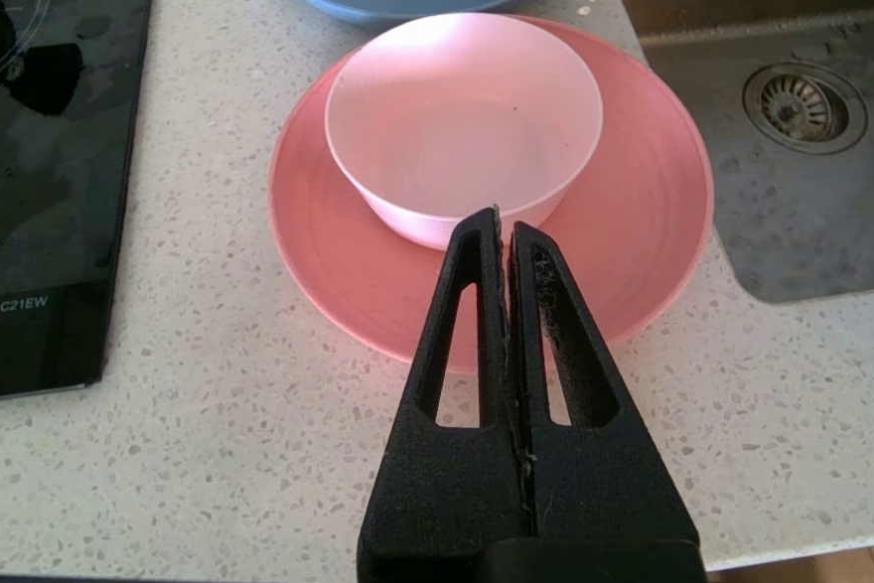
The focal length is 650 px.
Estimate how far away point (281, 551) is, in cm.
22.9
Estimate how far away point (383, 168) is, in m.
0.296
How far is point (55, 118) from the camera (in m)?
0.323
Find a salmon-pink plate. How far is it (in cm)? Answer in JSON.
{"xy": [642, 235], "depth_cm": 26.8}
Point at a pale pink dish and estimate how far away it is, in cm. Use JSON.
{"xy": [463, 120], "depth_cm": 30.7}
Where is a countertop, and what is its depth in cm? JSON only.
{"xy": [244, 453], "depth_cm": 24.6}
